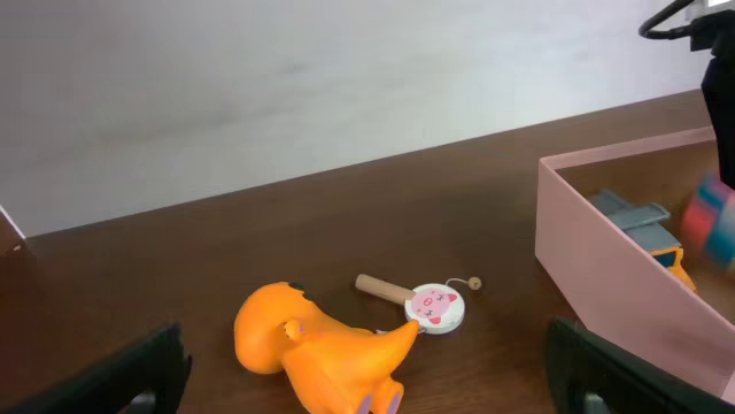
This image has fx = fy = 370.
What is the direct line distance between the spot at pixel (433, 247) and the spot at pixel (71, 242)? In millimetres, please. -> 565 mm or so.
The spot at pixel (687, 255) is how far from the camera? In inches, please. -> That's 12.5 in.
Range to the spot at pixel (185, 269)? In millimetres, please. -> The depth is 452 mm.
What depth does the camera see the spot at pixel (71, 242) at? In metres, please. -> The spot at pixel (71, 242) sits about 0.579 m away.
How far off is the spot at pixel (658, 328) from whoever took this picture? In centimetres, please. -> Approximately 20.0 cm.
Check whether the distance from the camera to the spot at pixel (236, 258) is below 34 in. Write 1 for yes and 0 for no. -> 1
